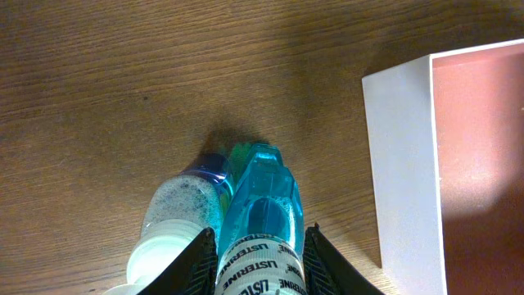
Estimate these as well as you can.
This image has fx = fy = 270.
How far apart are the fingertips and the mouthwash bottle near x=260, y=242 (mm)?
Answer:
5
